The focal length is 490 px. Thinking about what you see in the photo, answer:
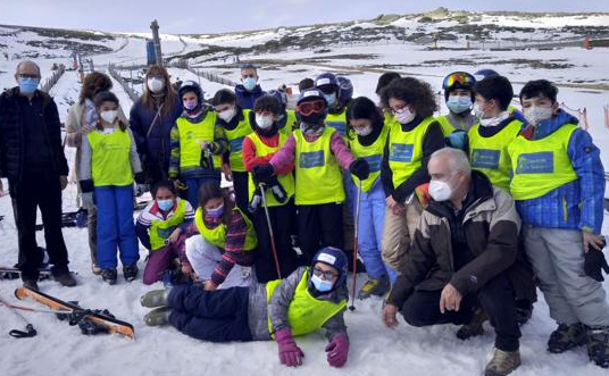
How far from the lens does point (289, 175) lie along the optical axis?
13.9ft

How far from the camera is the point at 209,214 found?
13.5ft

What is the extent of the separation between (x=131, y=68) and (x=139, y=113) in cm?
3016

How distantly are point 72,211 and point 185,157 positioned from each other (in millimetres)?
3706

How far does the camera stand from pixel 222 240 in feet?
13.9

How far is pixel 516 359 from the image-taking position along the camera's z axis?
302cm

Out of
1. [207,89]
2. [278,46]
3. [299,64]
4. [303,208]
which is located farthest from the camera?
[278,46]

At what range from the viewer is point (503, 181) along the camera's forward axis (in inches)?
134

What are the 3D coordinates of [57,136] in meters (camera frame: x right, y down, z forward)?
(-2.28, -0.47, 4.46)

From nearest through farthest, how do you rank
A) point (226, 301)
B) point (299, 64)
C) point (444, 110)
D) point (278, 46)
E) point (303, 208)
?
point (226, 301), point (303, 208), point (444, 110), point (299, 64), point (278, 46)

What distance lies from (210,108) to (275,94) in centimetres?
66

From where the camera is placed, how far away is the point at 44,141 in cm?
432

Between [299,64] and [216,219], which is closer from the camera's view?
[216,219]

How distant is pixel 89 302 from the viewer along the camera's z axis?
4.21 m

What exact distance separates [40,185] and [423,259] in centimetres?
341

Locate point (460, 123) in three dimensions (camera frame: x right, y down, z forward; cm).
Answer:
(123, -51, 383)

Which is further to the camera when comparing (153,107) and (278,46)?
(278,46)

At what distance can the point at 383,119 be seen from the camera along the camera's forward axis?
4.10 metres

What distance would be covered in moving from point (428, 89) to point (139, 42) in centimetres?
7137

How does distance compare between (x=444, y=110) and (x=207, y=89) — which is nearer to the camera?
(x=444, y=110)

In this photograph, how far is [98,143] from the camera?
175 inches

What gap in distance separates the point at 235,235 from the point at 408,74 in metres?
20.9

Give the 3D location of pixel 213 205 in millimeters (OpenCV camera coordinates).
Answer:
(-767, 142, 4065)
